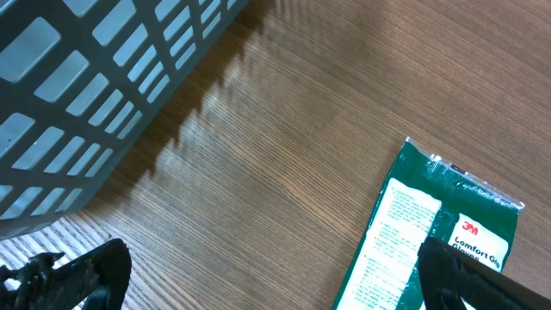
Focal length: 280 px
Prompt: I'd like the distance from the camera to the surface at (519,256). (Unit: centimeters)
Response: 27.2

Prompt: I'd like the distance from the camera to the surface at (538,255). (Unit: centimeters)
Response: 27.4

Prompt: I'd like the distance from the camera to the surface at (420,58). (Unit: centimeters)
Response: 31.3

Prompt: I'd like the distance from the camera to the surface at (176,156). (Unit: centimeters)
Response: 27.0

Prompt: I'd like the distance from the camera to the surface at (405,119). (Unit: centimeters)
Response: 29.5

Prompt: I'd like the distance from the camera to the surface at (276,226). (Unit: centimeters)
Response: 26.3

